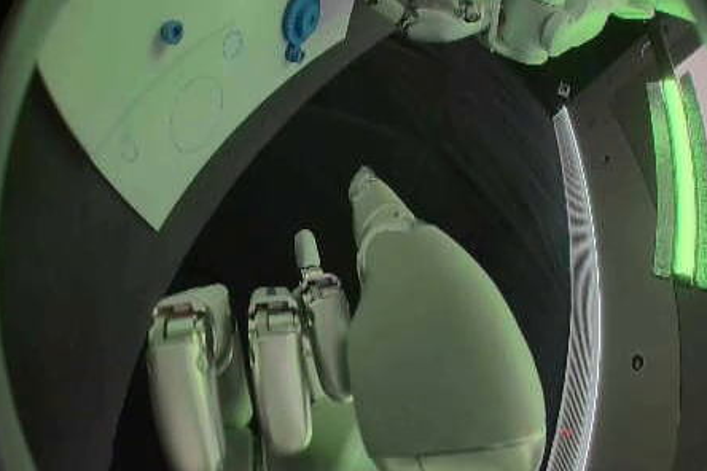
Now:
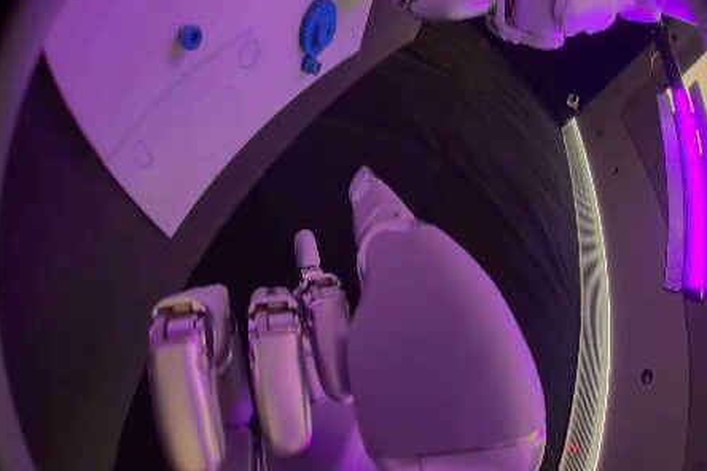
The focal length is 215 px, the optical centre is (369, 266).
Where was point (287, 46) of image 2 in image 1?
[270, 36]
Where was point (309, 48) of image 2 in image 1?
[293, 37]
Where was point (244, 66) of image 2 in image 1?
[227, 57]
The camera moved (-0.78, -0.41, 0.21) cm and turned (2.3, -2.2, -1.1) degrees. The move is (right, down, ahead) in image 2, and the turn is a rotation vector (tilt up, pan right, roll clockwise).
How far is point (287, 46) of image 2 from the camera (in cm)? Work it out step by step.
In image 1: (270, 36)
Lens distortion: too large to triangulate
Estimated depth ~ 17.9 cm
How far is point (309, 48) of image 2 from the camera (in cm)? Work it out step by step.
In image 1: (293, 37)
Lens distortion: too large to triangulate
Estimated depth ~ 19.8 cm
